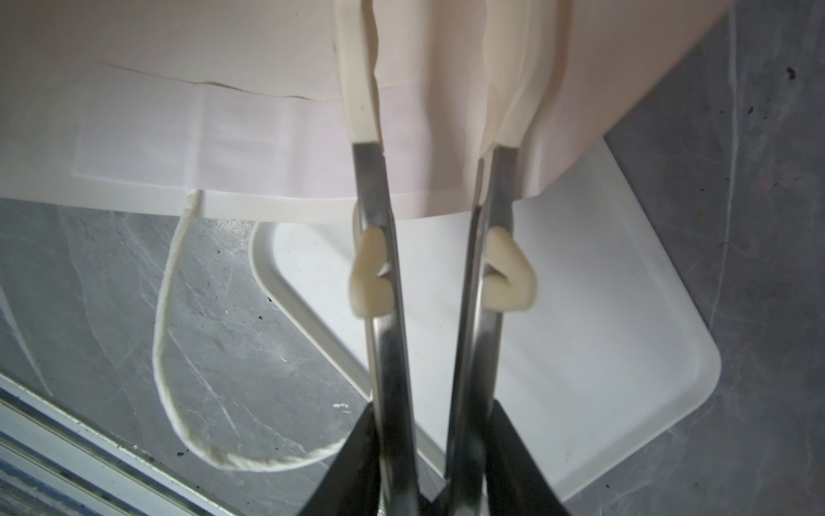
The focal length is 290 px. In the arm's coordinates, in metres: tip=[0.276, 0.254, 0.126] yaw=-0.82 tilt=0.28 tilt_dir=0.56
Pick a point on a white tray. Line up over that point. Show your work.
White tray: at (608, 364)
Spot straight below the gripper: (419, 294)
Error right in the picture ≈ 0.146 m
Error up in the picture ≈ -0.058 m
Picture right, in the arm's axes = (cos(yaw), sin(yaw)) = (cos(-0.82), sin(-0.82)) = (0.682, -0.731)
Picture up, in the arm's axes = (-sin(yaw), cos(yaw)) = (0.731, 0.682)
Move = error right × picture right + error up × picture up = 0.146 × (0.682, -0.731) + (-0.058) × (0.731, 0.682) = (0.057, -0.146) m
Goal = tip + move = (0.276, 0.254) + (0.057, -0.146) = (0.333, 0.108) m
Distance to move = √(0.057² + (-0.146)²) = 0.157 m
Lined up already (within 0.02 m)? 0.157 ≥ 0.02, so no
